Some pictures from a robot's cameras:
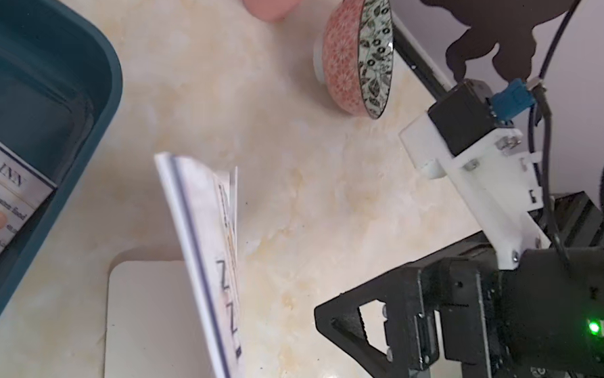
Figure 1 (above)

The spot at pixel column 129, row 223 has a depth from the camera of 14.5 in.
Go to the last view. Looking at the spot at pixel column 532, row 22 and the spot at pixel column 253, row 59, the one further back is the spot at pixel column 532, row 22.
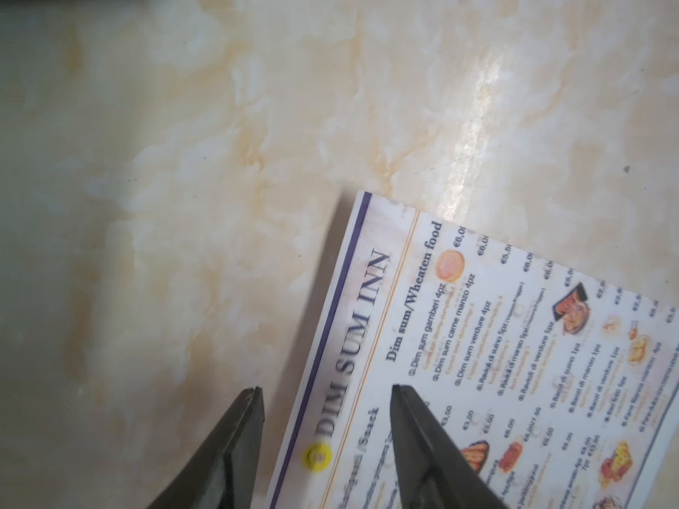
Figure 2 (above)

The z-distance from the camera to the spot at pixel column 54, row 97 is 3.7 in.
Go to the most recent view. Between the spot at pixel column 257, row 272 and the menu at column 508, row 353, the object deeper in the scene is the menu at column 508, row 353.
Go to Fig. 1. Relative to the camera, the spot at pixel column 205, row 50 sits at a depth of 17.7 in.
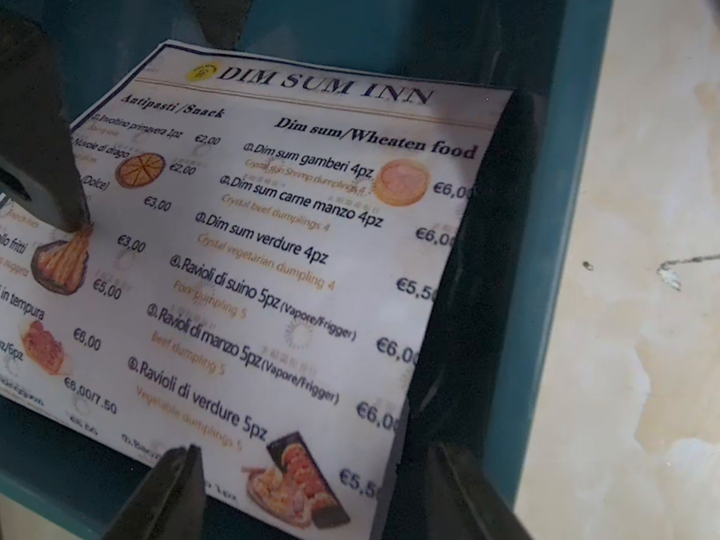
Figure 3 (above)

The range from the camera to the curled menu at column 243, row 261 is 4.9 in.
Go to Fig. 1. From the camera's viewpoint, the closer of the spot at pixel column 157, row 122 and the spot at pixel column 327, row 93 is the spot at pixel column 157, row 122.
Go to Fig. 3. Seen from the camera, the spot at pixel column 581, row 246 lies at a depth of 6.3 in.
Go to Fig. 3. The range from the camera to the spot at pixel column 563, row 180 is 3.8 in.
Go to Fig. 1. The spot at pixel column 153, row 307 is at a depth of 13.9 in.
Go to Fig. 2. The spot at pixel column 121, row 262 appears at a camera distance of 4.2 in.
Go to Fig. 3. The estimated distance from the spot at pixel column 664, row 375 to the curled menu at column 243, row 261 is 4.9 in.
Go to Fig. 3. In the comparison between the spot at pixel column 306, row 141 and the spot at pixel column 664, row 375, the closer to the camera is the spot at pixel column 306, row 141.
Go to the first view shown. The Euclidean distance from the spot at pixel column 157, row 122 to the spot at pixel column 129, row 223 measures 3.6 in.
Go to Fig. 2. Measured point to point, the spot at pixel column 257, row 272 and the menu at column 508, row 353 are 4.8 in apart.
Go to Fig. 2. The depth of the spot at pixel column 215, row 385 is 4.8 in.
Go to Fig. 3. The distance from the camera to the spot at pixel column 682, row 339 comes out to 6.2 in.
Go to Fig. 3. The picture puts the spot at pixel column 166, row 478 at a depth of 3.3 in.
